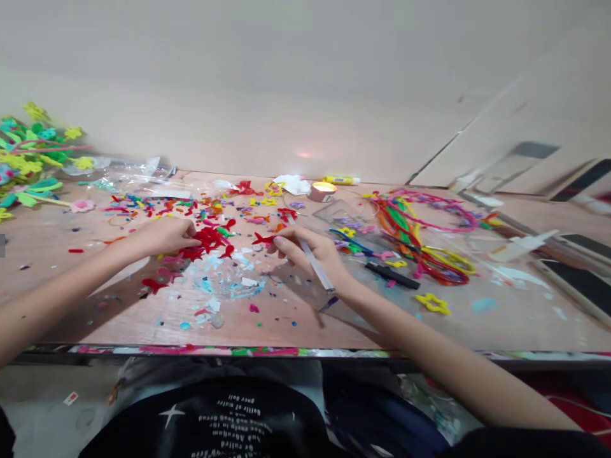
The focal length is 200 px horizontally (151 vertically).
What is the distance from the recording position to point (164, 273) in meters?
0.26

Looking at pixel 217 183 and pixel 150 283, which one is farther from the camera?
pixel 217 183

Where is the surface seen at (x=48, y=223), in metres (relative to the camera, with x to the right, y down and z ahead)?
(-0.466, -0.014, 0.250)

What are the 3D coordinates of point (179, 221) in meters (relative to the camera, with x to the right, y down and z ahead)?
(-0.184, -0.015, 0.262)

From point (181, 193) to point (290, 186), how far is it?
0.29 metres

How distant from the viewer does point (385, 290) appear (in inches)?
14.70

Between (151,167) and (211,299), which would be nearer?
(211,299)

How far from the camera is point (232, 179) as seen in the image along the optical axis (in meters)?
0.59

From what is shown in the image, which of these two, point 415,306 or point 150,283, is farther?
point 415,306

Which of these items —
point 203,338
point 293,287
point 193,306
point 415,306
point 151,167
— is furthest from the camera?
point 151,167

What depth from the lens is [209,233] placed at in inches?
13.49

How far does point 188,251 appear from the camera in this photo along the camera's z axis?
291 mm

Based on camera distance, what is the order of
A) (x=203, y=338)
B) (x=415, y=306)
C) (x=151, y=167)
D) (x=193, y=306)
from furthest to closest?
1. (x=151, y=167)
2. (x=415, y=306)
3. (x=193, y=306)
4. (x=203, y=338)

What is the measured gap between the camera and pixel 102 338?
0.561 ft

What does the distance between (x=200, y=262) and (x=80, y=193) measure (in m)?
0.38

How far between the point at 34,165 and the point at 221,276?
1.625ft

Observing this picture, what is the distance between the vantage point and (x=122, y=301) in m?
0.21

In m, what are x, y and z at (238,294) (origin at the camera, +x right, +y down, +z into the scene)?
(-0.094, 0.124, 0.276)

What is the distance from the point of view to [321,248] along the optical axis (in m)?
0.25

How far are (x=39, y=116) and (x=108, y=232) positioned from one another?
0.43m

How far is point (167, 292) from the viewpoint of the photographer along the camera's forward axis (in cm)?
23.7

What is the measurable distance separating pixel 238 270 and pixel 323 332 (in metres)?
0.15

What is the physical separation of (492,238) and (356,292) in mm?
515
